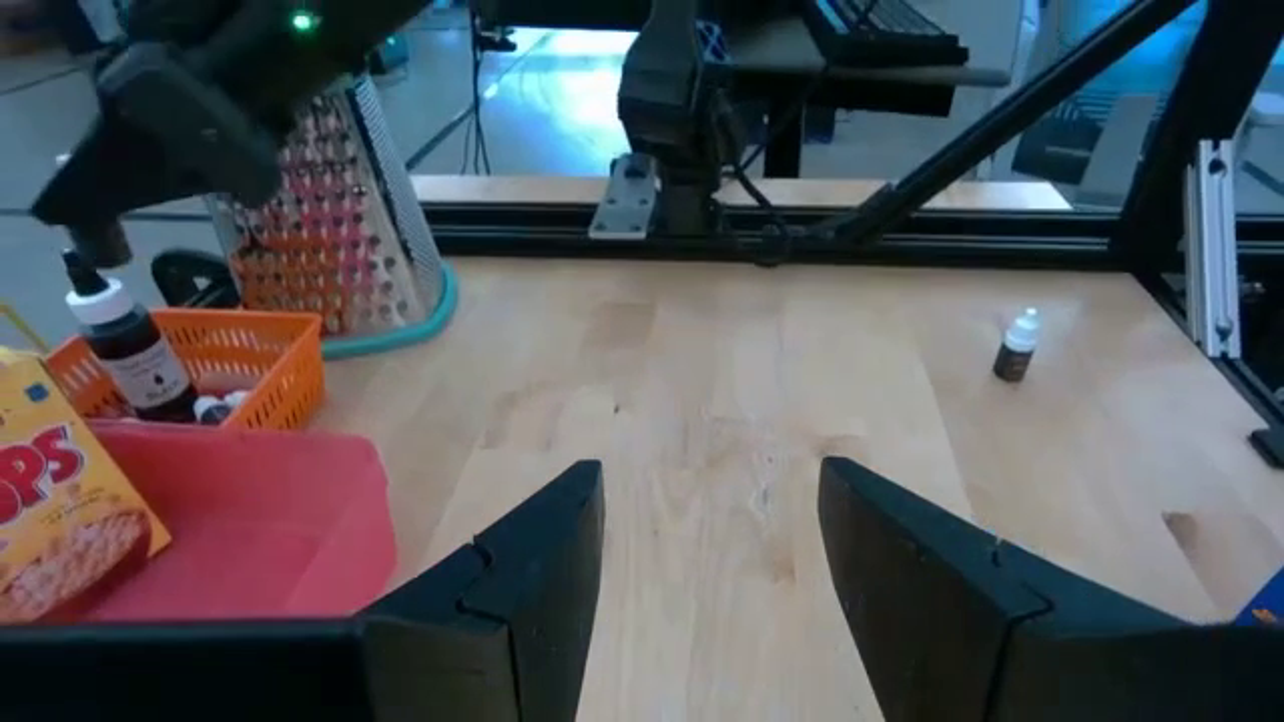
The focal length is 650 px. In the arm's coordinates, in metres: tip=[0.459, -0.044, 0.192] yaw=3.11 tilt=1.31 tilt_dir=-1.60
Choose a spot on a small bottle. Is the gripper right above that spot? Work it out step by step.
Small bottle: pixel (1018, 345)
Spot straight below the gripper: below the picture
Gap right in the picture ~ 0.214 m
Gap up in the picture ~ 0.257 m
Picture right, in the arm's axes = (cos(yaw), sin(yaw)) = (cos(3.11), sin(3.11)) = (-1.000, 0.032)
Picture up, in the arm's axes = (-sin(yaw), cos(yaw)) = (-0.032, -1.000)
Move = gap right * picture right + gap up * picture up = 0.214 * (-1.000, 0.032) + 0.257 * (-0.032, -1.000) = (-0.222, -0.250) m
Target = tip + move = (0.459, -0.044) + (-0.222, -0.250) = (0.237, -0.294) m
Length of the move = sqrt((-0.222)**2 + (-0.250)**2) = 0.334 m
Lined up (within 0.02 m)? 0.334 >= 0.02, so no
